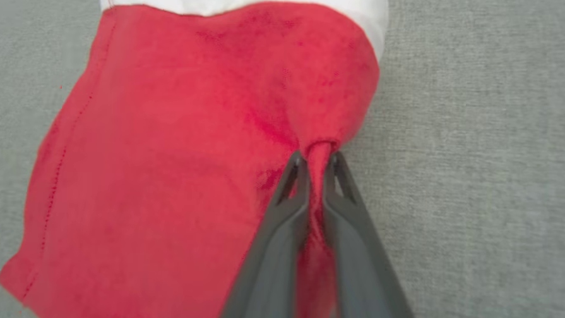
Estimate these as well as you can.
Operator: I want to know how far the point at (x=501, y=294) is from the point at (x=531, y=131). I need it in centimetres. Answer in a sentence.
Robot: The estimated distance from the point at (x=531, y=131) to the point at (x=501, y=294) is 6.7 centimetres.
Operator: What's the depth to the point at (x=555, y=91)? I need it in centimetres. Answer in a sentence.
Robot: Measured from the camera, the point at (x=555, y=91) is 12.6 centimetres away.
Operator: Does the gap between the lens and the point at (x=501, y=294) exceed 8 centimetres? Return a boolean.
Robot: True
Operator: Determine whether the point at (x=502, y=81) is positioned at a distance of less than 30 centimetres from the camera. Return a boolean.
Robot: True
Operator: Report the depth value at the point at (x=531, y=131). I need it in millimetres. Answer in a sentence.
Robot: The distance between the lens and the point at (x=531, y=131) is 123 millimetres.
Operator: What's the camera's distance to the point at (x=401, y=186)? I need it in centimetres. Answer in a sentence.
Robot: The z-distance from the camera to the point at (x=401, y=186) is 13.1 centimetres.
